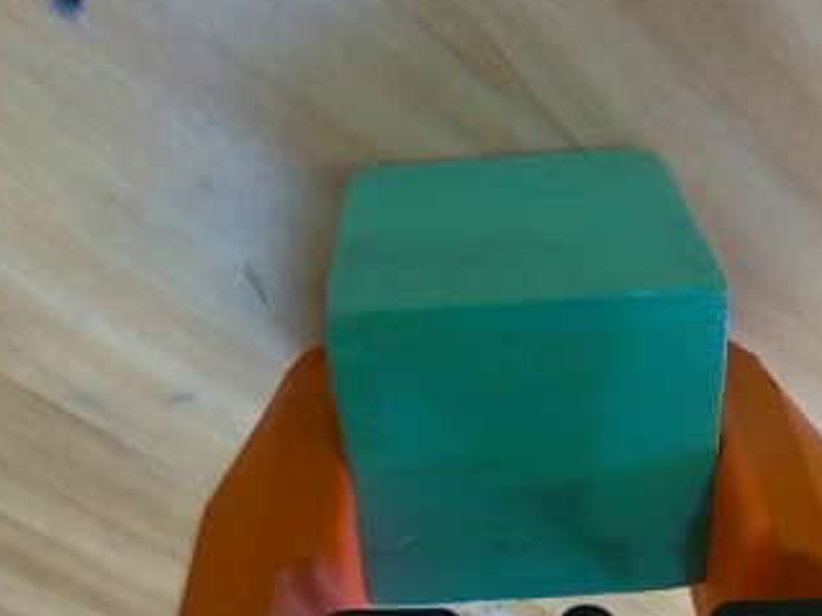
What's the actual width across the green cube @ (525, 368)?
about 4 centimetres
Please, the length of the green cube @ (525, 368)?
about 6 centimetres
